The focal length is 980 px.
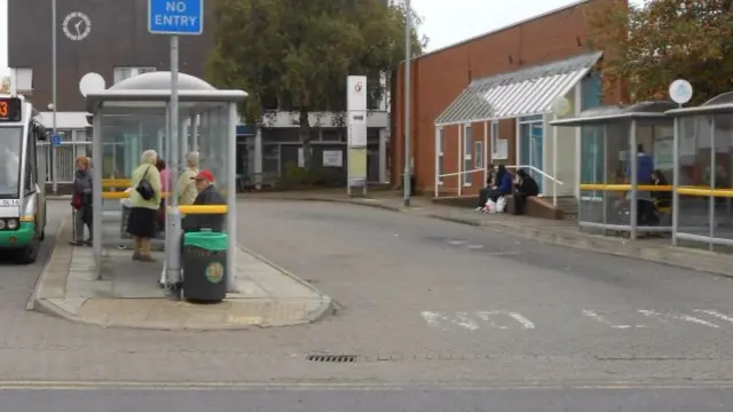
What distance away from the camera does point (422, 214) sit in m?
29.8

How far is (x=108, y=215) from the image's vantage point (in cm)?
1658

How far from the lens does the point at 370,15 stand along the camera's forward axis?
149ft

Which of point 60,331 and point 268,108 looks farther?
point 268,108

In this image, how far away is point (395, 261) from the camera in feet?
56.7

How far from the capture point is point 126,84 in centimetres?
1333

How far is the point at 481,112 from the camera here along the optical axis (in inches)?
1283

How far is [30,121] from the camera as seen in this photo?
54.2ft

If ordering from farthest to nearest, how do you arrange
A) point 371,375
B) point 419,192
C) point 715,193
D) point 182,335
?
1. point 419,192
2. point 715,193
3. point 182,335
4. point 371,375

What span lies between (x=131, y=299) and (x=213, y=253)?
124 centimetres

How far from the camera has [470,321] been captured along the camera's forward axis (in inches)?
451

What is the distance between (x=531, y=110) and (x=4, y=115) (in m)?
16.6

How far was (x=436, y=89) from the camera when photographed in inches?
1615

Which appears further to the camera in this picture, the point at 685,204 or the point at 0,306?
the point at 685,204

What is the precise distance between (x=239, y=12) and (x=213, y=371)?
36.6 metres

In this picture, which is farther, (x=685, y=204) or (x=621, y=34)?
(x=621, y=34)

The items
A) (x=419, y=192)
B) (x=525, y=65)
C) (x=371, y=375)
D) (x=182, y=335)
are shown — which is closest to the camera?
(x=371, y=375)

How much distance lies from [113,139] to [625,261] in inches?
366

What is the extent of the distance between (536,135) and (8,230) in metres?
19.1

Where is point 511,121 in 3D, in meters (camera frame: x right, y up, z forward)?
(4.74, 2.76, 32.12)

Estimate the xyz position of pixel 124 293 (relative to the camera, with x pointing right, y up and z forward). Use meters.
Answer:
(-3.07, -1.11, 12.41)

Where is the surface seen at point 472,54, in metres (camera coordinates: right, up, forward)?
(4.01, 5.74, 37.09)

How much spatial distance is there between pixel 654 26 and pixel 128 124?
435 inches
